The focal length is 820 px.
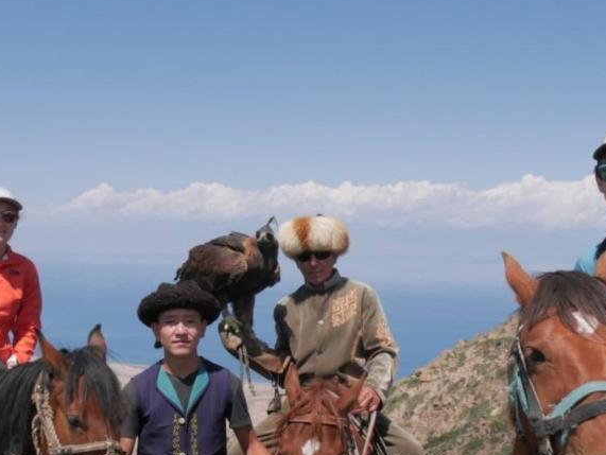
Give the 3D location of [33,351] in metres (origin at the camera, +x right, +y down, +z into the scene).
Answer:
(-2.04, 0.95, 6.18)

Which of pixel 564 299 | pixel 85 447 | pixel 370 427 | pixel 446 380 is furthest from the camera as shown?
pixel 446 380

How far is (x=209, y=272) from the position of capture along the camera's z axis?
5.59 metres

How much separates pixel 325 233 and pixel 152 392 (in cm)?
171

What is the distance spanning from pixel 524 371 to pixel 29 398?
336cm

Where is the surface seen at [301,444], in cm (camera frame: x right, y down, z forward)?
(-1, 131, 483)

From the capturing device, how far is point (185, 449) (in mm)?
4736

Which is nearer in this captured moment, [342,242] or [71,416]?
[71,416]

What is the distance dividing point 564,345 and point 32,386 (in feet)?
11.6

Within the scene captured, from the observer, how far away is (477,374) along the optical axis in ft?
152

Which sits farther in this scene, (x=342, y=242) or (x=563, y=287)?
(x=342, y=242)

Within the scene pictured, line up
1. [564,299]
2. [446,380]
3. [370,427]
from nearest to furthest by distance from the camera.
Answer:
[564,299], [370,427], [446,380]

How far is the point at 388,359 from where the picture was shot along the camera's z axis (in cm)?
588

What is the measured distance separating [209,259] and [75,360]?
1.19 m

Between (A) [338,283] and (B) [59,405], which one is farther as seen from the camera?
(A) [338,283]

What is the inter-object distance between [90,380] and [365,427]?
75.3 inches

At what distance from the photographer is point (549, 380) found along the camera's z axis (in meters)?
2.84

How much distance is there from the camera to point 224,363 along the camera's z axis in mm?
5663

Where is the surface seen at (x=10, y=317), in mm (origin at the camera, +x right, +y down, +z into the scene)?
(-2122, 662, 5920)

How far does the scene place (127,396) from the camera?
4.83 metres

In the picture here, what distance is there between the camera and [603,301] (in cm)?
298

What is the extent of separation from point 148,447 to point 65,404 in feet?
1.78

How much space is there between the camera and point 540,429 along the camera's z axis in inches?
108
